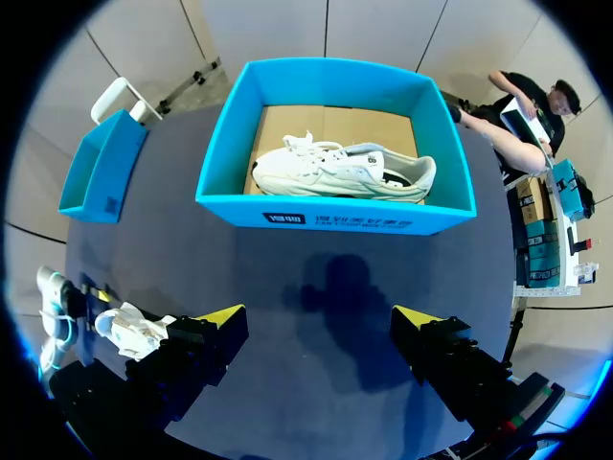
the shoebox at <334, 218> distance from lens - 27 cm.
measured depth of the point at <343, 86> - 33 cm.
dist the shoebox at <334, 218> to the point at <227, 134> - 21 cm.
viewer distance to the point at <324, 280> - 34 cm.
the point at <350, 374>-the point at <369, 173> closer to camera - The point at <369, 173>.
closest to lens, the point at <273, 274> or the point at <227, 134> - The point at <227, 134>.
